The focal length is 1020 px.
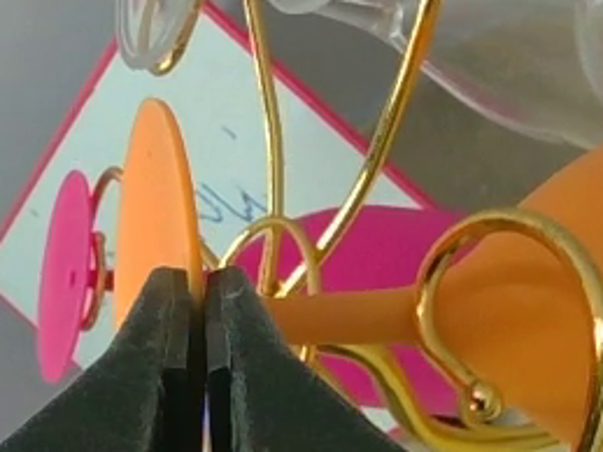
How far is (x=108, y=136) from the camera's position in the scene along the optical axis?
2.065ft

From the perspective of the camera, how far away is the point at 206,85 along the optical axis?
1.835 feet

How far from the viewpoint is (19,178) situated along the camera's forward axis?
889 mm

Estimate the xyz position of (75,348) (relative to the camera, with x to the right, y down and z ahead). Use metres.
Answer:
(-0.082, 0.044, 0.359)

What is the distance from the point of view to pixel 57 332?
0.37m

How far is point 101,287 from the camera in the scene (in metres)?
0.35

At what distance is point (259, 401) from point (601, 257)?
3.85 inches

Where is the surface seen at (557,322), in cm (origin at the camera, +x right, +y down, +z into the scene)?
(4.2, 1.6, 17.2)

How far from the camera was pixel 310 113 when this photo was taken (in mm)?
540

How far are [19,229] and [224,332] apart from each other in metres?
0.68

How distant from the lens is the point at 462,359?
0.17 m

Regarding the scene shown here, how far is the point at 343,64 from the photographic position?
2.398ft

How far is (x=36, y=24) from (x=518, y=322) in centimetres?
56.8

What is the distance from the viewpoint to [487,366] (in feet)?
0.57

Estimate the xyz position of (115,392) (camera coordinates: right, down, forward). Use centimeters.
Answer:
(-1.8, 1.5, 9.4)
